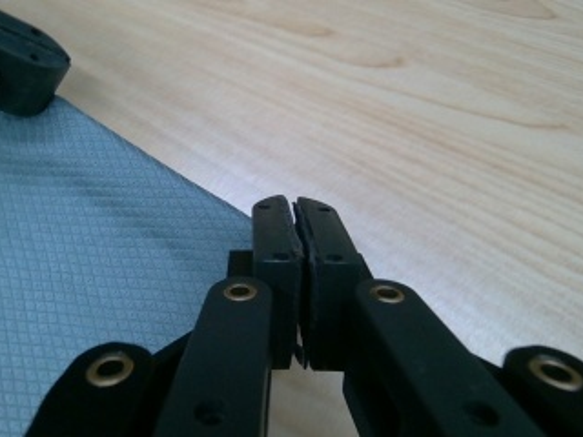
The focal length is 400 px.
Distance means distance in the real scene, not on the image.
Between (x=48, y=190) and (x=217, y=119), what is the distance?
0.066m

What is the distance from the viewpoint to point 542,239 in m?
0.134

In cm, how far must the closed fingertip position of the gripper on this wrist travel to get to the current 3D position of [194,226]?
3.4

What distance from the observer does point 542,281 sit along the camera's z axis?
128 millimetres

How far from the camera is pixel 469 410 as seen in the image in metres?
0.049

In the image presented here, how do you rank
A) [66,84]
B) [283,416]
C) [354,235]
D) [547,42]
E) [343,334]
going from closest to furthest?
[343,334] < [283,416] < [354,235] < [66,84] < [547,42]

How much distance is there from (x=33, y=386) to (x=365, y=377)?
9.2 centimetres

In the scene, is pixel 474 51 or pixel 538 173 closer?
pixel 538 173

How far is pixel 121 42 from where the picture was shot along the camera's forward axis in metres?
0.166

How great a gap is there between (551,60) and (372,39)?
73mm

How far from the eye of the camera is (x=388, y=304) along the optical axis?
68 mm

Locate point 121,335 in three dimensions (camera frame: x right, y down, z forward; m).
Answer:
(-0.047, 0.032, 0.105)

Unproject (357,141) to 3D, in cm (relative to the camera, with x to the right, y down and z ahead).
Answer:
(2.4, -2.9, 14.8)

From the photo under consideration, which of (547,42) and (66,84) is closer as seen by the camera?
(66,84)

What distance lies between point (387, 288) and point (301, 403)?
0.173ft

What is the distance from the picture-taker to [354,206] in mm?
136

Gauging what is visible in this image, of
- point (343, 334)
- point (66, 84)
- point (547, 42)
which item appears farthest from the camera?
point (547, 42)

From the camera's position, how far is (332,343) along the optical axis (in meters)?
0.078

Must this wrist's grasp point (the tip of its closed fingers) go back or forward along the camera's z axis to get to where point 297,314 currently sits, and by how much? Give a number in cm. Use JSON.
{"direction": "back", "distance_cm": 3.5}

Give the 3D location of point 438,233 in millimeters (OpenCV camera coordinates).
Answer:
(47, 5, 133)

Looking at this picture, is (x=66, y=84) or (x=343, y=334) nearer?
(x=343, y=334)

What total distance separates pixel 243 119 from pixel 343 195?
0.049 metres

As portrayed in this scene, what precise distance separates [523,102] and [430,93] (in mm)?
35

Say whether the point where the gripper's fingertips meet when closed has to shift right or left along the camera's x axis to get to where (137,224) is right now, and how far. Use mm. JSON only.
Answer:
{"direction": "left", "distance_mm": 50}

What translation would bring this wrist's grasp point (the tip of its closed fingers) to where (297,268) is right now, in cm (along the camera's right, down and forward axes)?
(0.2, 0.3, -3.8)

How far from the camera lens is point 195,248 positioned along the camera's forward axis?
0.123m

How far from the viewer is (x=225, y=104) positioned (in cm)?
15.3
